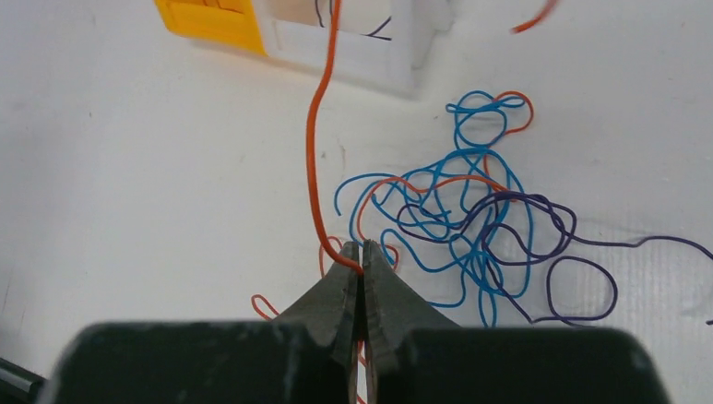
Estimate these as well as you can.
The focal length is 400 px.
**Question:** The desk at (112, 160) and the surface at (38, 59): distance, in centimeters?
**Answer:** 22.9 cm

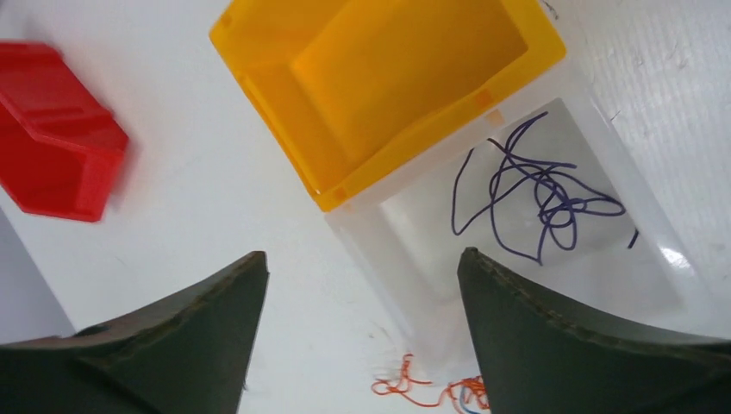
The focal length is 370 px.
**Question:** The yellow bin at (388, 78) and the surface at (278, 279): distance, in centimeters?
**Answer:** 22.0 cm

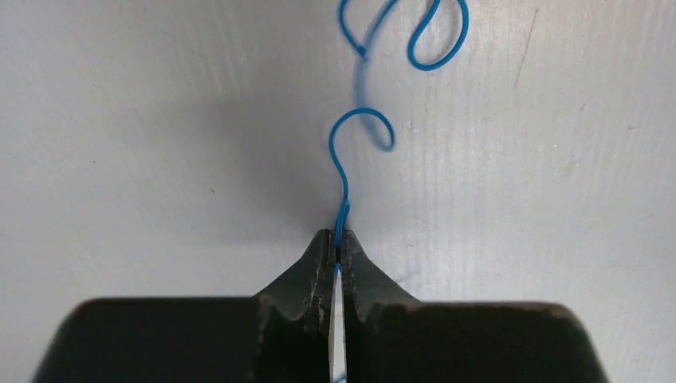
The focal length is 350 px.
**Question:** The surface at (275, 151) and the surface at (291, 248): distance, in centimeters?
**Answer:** 4.8 cm

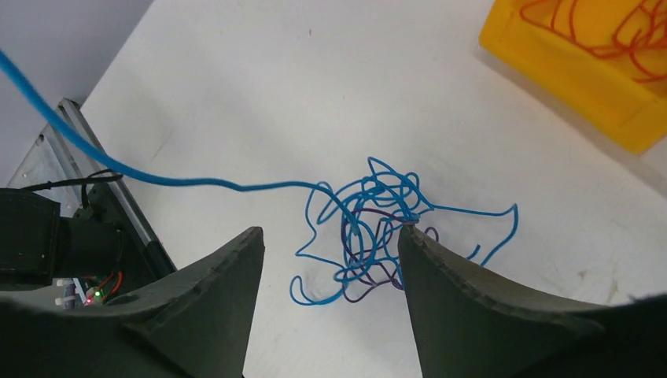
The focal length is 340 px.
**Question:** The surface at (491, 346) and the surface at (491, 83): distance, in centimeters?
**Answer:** 23.4 cm

